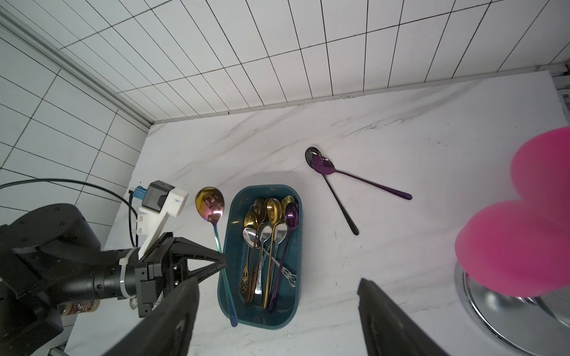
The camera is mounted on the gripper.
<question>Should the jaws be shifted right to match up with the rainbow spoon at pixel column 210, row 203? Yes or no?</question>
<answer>No.</answer>
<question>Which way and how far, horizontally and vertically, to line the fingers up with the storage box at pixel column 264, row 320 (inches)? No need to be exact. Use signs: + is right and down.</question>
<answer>[-1, 12]</answer>
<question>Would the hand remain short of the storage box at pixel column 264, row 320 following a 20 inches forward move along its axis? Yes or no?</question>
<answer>No.</answer>
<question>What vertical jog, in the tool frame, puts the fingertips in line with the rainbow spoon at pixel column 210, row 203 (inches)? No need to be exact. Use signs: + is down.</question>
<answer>3</answer>
